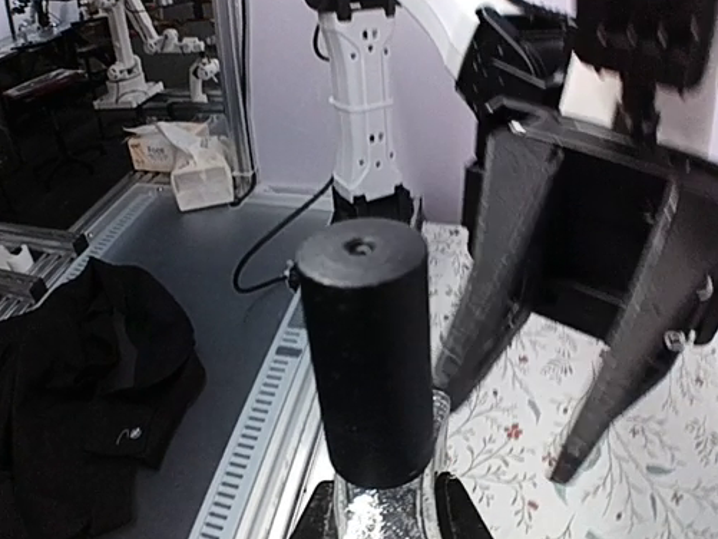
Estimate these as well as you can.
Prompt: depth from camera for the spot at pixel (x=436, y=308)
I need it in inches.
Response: Approximately 23.1 inches.

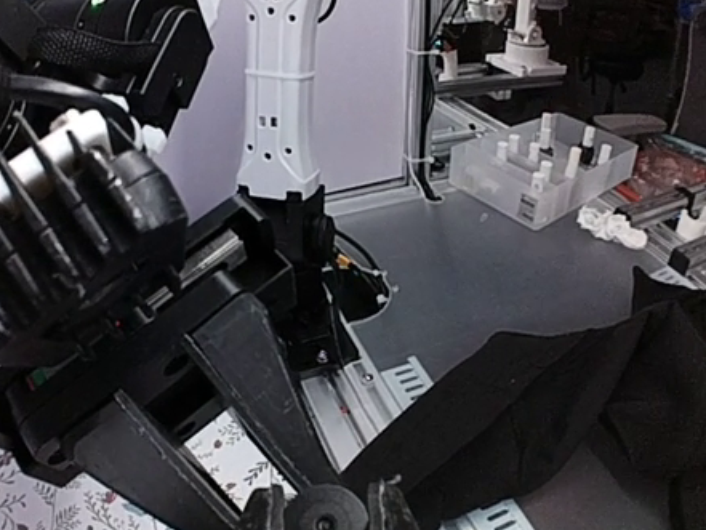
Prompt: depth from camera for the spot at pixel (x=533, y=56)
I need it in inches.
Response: Approximately 47.3 inches.

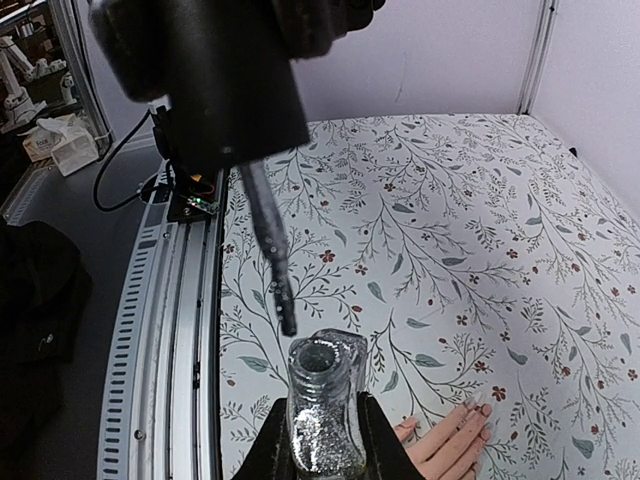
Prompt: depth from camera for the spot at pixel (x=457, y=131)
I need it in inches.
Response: Approximately 24.7 inches.

